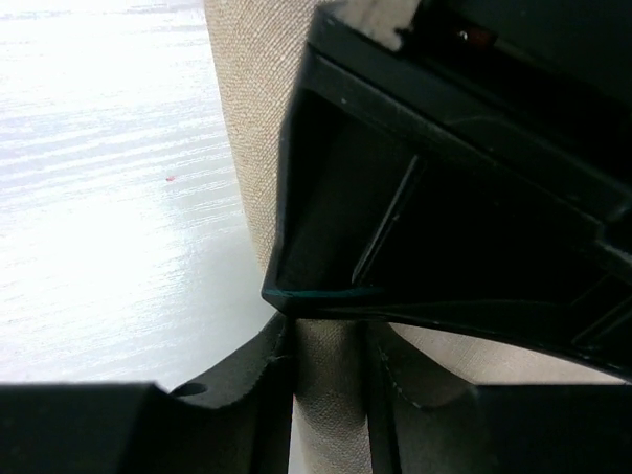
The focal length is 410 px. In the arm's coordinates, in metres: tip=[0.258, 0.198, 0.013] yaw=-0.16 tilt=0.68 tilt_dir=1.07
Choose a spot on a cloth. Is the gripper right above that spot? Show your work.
Cloth: at (256, 36)
Where the gripper would land: (327, 309)
Gap right in the image: about -0.022 m
Gap up in the image: about 0.087 m
Image right, in the arm's axes = (cos(yaw), sin(yaw)) = (cos(-0.16), sin(-0.16)) = (0.987, -0.159)
Image up, in the arm's axes = (-sin(yaw), cos(yaw)) = (0.159, 0.987)
Move = gap right * image right + gap up * image up = -0.022 * (0.987, -0.159) + 0.087 * (0.159, 0.987) = (-0.008, 0.089) m
Target = tip + move = (0.258, 0.198) + (-0.008, 0.089) = (0.250, 0.287) m
Length of the move = sqrt((-0.008)^2 + 0.089^2) = 0.089 m
Lined up (within 0.02 m)? 0.089 >= 0.02, so no
